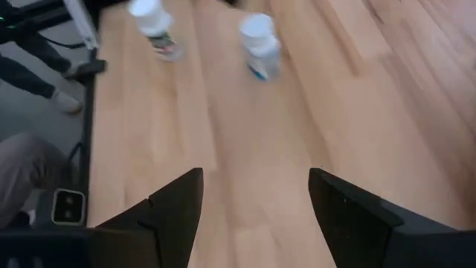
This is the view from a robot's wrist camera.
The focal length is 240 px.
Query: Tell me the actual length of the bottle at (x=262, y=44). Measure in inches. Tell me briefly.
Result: Estimated 3.6 in.
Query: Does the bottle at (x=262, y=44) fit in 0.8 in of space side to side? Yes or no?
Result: no
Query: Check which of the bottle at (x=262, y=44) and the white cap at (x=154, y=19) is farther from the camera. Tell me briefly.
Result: The more distant is the white cap.
